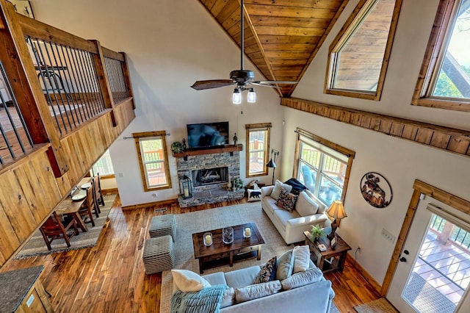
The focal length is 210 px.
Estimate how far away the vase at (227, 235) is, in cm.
410.2
